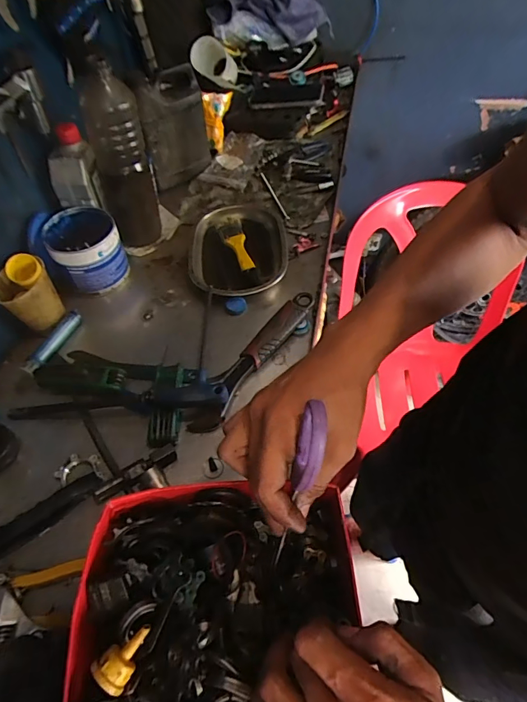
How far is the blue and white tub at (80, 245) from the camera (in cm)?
64.3
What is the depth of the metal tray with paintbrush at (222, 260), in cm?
68.9
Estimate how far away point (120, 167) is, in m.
0.595
